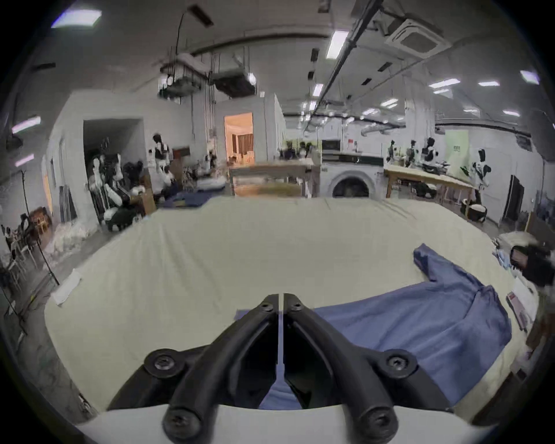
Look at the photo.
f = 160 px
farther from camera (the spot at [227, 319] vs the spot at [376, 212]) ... The spot at [376, 212].
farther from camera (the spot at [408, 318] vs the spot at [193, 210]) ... The spot at [193, 210].
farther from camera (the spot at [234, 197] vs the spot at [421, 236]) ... The spot at [234, 197].
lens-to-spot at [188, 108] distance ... 4.47 m.
